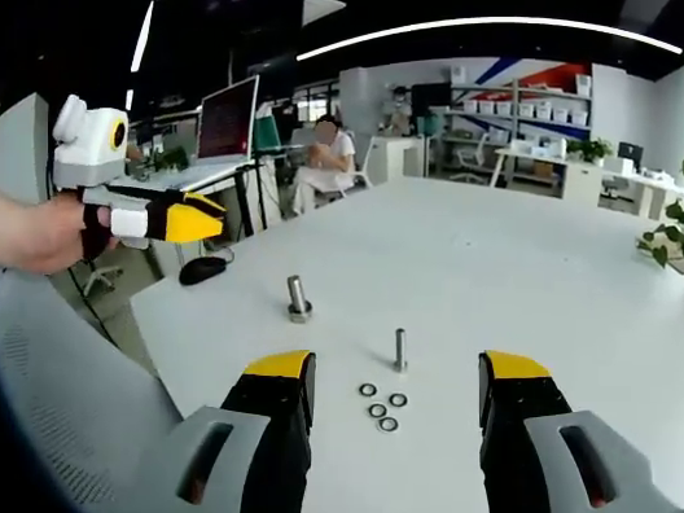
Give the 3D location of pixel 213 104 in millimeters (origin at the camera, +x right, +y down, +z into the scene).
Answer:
(-484, -514, 785)

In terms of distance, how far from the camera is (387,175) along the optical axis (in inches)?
139.22

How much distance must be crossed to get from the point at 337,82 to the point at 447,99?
335.3 centimetres

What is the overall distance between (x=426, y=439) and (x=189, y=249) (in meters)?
1.544

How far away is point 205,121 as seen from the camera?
82.8 cm

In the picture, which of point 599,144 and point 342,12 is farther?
point 342,12

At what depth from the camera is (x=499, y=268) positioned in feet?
1.491

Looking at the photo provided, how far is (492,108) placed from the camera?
418.6cm

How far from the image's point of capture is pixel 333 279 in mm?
490

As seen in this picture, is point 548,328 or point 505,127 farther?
point 505,127

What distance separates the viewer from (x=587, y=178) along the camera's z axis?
1.811 metres

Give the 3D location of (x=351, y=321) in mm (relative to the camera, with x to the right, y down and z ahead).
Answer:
(12, 93, 383)

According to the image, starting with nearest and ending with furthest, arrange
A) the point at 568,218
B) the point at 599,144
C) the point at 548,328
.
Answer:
the point at 548,328
the point at 568,218
the point at 599,144

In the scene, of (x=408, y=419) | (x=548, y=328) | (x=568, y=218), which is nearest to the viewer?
(x=408, y=419)

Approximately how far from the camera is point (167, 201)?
0.224 metres

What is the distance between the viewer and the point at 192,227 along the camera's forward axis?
19.7 centimetres

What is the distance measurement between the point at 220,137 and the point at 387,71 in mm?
6060

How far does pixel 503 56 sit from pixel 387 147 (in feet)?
11.515

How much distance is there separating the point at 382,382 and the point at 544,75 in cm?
589.2

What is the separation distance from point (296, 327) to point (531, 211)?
0.787 meters

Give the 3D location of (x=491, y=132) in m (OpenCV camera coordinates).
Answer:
(2.894, -2.446, 4.414)

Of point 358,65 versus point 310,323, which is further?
point 358,65

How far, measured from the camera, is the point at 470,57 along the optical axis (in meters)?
4.078
